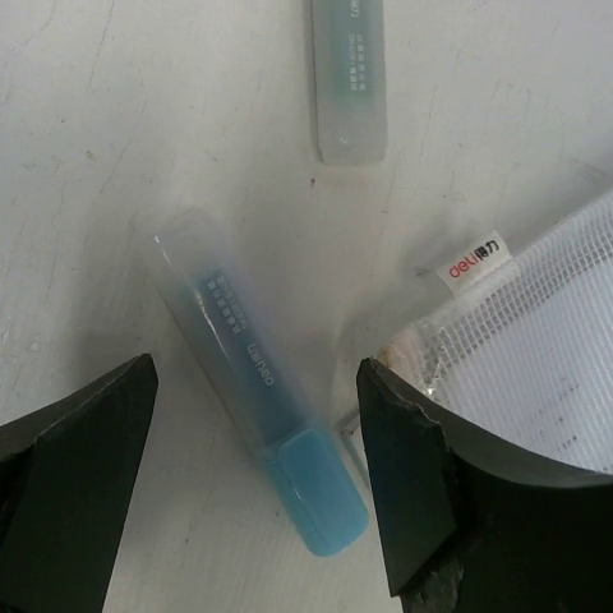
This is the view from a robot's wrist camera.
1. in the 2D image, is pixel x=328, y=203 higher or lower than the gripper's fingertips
Higher.
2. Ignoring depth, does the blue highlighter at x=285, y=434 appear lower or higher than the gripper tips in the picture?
Lower.
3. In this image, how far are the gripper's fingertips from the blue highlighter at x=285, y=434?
22 mm.
